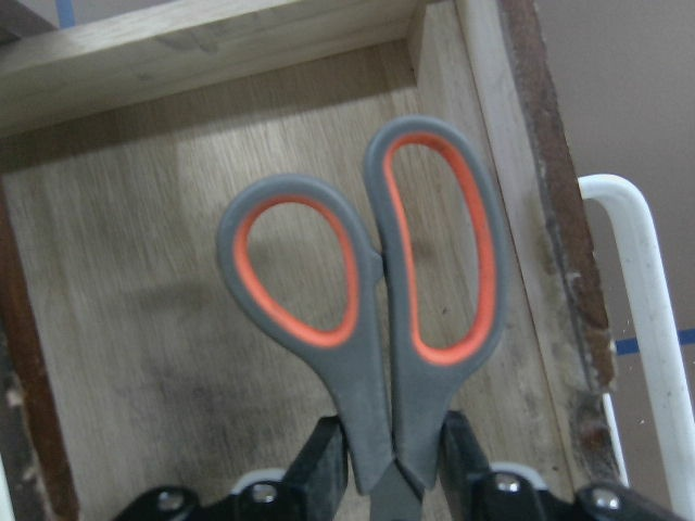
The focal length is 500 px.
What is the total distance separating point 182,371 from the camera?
20.0cm

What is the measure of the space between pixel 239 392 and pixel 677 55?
0.329 m

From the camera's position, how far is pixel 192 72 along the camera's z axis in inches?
6.86

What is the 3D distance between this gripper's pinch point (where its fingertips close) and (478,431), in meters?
0.062

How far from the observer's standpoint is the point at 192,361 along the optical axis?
0.200 metres

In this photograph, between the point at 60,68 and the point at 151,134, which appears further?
the point at 151,134

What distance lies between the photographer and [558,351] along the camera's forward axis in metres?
0.150

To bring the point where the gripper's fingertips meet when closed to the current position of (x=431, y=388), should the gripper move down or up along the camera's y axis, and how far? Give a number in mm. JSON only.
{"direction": "up", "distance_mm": 23}

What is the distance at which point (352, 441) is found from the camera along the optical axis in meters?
0.142

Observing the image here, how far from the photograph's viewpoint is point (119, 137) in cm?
19.4

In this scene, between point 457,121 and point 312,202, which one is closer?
point 312,202

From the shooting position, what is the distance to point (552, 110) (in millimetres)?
134

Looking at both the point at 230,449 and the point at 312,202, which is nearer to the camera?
the point at 312,202

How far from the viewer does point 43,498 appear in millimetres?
118

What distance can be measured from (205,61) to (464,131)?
0.089 m

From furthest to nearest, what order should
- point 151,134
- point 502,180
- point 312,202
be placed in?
point 151,134
point 502,180
point 312,202

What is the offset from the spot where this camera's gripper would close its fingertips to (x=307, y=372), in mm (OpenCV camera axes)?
(-29, -14, 41)

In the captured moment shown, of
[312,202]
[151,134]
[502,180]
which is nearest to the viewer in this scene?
[312,202]

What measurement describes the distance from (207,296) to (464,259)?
0.102 meters

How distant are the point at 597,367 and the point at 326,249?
0.344ft

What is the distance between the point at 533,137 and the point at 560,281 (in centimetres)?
4.0

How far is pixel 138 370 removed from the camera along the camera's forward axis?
0.200 m

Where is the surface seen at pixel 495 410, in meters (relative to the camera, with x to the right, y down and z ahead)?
(0.060, 0.061, 0.205)

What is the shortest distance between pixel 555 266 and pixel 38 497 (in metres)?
0.141

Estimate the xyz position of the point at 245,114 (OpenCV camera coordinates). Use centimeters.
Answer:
(-4.0, -5.7, 19.5)

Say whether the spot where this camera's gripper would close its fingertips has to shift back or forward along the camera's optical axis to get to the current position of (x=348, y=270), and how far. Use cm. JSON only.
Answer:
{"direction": "back", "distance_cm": 2.3}

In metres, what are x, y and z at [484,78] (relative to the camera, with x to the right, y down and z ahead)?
(0.041, -0.055, 0.150)
